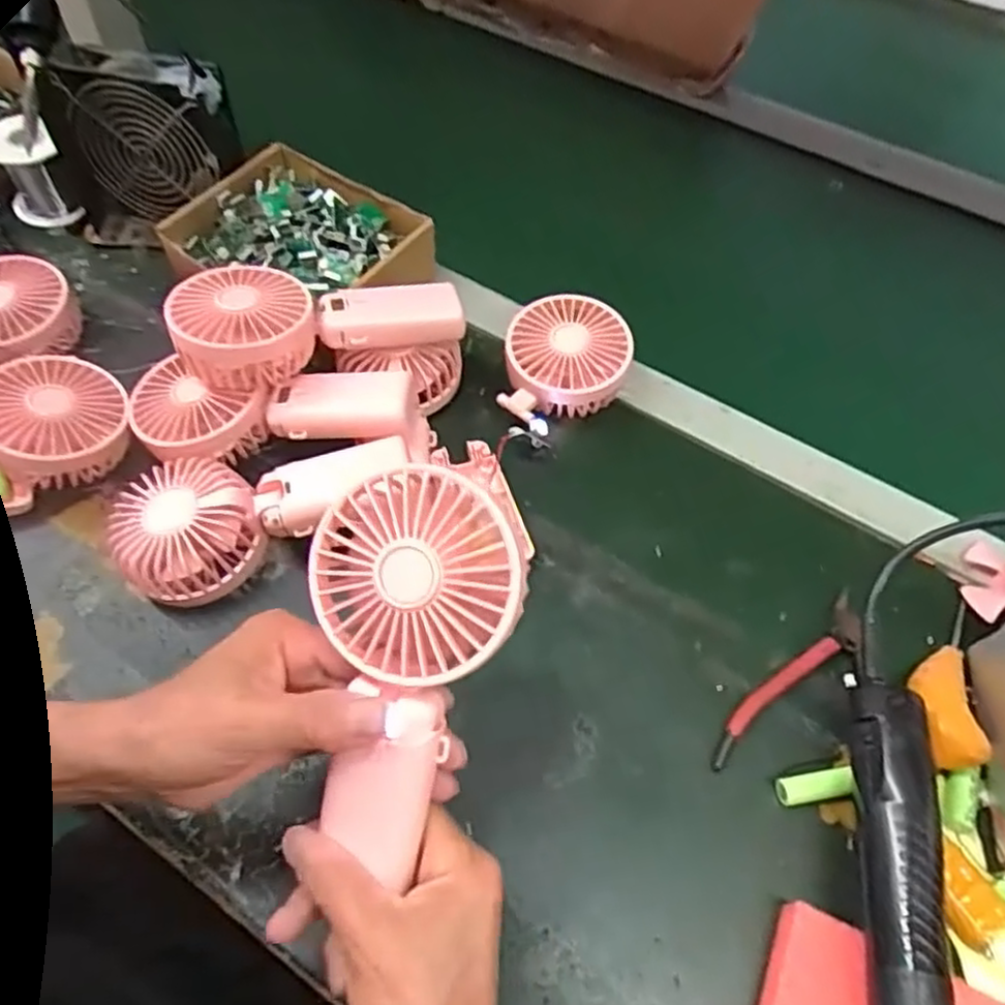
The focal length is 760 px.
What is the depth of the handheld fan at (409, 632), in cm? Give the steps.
Opposite edges: (476, 480), (330, 839)
True size ~ 16.4 cm
Size in the image = sqrt((476 - 330)**2 + (839 - 480)**2) = 388 px
Depth = focal length * true size / size in the image = 760 * 16.4 / 388 = 32.1 cm
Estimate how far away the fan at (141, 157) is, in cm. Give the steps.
Opposite edges: (53, 138), (240, 140)
True size ~ 14.9 cm
Size in the image = sqrt((240 - 53)**2 + (140 - 138)**2) = 187 px
Depth = focal length * true size / size in the image = 760 * 14.9 / 187 = 60.6 cm
